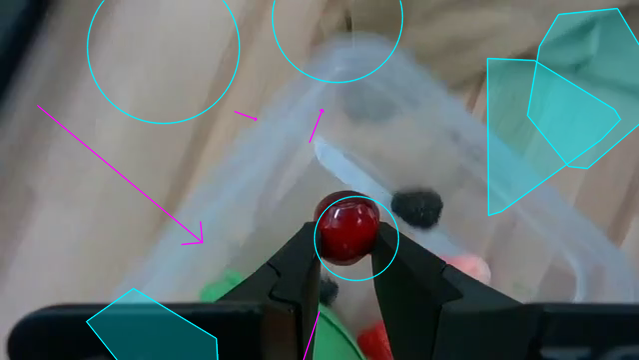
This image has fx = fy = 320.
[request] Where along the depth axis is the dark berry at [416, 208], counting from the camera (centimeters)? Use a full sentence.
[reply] In camera coordinates, the dark berry at [416, 208] has a depth of 17.4cm.
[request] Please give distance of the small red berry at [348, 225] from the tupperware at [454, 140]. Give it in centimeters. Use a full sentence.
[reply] The small red berry at [348, 225] and the tupperware at [454, 140] sit about 12.9cm from each other.
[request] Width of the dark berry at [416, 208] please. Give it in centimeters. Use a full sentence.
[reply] The estimated width of the dark berry at [416, 208] is 2.7cm.
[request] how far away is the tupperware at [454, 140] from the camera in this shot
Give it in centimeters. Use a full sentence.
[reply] The image puts the tupperware at [454, 140] at a depth of 19.4cm.
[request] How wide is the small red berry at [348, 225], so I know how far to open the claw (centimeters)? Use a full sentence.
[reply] Edge to edge, the small red berry at [348, 225] spans 1.8cm.
